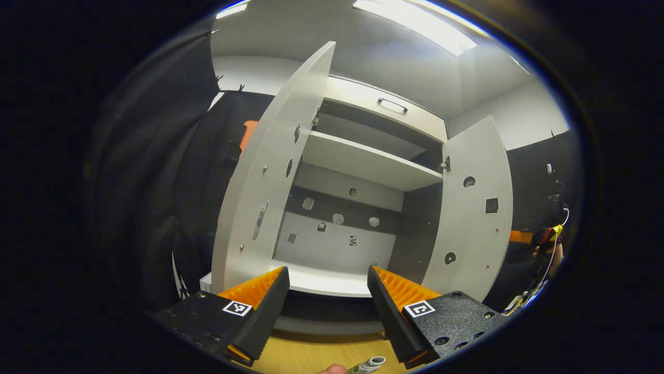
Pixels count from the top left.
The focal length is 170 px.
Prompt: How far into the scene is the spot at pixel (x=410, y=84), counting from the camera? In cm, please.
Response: 120 centimeters

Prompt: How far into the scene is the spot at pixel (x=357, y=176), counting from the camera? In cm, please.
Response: 69 centimeters

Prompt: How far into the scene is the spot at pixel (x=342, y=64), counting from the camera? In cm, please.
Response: 133 centimeters

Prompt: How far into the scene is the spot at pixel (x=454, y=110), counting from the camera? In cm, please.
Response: 118 centimeters

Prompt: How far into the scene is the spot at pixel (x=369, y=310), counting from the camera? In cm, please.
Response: 52 centimeters

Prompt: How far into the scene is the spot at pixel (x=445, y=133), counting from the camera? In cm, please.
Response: 53 centimeters

